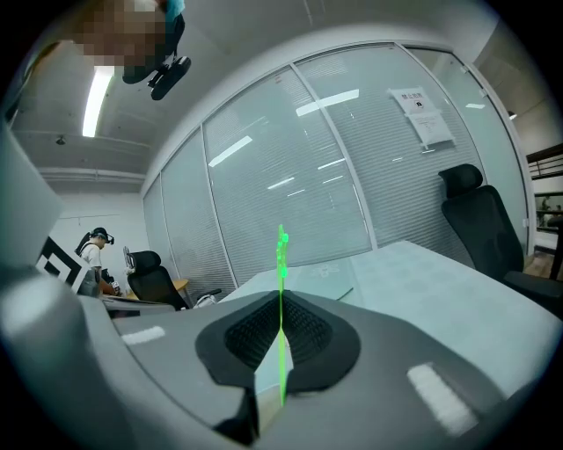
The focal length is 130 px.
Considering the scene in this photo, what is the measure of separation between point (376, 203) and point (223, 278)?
1417mm

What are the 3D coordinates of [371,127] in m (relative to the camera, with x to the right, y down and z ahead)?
(0.579, -0.625, 0.653)

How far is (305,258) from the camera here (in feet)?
2.835

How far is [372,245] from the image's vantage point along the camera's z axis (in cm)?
70.4

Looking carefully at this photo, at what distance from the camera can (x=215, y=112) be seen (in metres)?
1.107

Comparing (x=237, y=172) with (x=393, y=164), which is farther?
(x=237, y=172)

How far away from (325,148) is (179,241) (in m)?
1.899

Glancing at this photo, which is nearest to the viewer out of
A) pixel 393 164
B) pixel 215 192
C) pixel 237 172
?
pixel 393 164

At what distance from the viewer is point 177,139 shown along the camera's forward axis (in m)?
1.393

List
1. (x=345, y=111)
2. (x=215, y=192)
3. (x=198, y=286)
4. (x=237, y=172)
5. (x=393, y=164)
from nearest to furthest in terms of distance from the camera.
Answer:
(x=393, y=164), (x=345, y=111), (x=237, y=172), (x=215, y=192), (x=198, y=286)

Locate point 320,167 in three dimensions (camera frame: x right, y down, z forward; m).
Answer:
(0.246, -0.363, 0.792)

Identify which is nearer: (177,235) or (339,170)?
(339,170)

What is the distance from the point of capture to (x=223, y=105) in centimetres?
106.4

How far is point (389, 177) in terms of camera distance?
0.653m

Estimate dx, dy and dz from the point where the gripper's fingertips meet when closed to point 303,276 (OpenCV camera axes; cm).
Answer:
(12.5, 22.5, 57.4)

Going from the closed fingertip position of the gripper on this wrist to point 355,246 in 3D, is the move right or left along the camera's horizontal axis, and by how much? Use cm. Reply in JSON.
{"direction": "right", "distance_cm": 45.5}

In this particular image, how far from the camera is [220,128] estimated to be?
1.090m

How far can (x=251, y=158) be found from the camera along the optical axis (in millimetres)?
974

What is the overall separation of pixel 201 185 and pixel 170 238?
1.041 metres

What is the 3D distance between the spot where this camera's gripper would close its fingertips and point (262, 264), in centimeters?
94.2

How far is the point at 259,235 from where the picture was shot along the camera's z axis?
993 mm

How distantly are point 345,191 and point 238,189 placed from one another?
0.791 metres

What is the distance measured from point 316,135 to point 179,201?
1.643 metres

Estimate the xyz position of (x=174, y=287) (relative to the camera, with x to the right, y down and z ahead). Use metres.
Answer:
(-0.999, 0.592, 0.977)

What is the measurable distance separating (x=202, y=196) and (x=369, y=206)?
1425 millimetres

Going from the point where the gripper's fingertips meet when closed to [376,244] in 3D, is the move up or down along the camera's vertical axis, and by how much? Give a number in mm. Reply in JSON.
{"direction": "down", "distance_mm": 69}

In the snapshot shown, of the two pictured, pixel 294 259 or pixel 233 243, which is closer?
pixel 294 259
